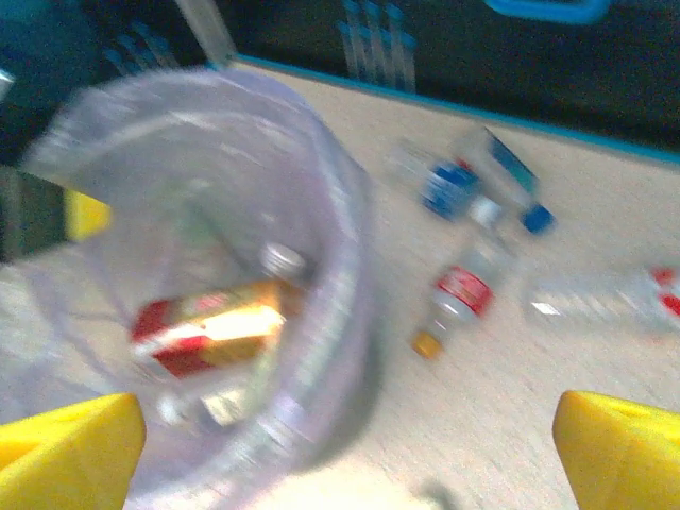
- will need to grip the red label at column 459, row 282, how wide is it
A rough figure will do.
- 0.03 m.
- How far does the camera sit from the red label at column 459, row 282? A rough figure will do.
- 0.43 m.
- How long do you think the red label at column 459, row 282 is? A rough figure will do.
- 0.05 m.
